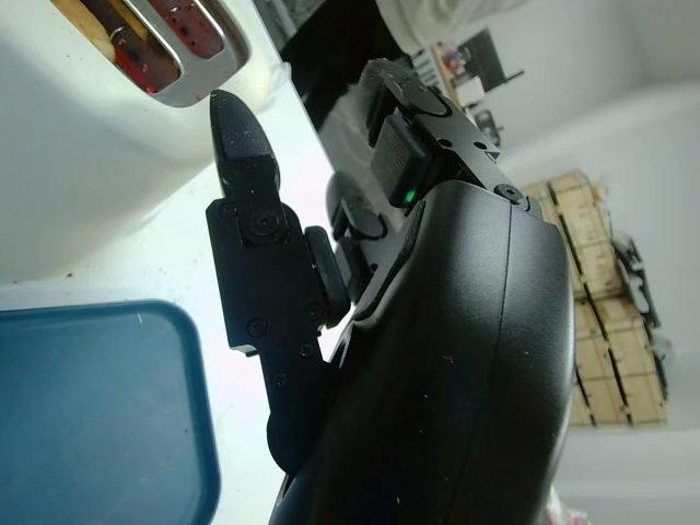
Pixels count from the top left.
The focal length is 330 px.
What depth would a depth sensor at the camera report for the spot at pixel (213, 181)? ~334 millimeters
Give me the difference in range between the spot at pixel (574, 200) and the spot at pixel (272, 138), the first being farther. ~2183 millimeters
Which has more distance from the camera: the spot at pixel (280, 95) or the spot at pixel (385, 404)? the spot at pixel (280, 95)
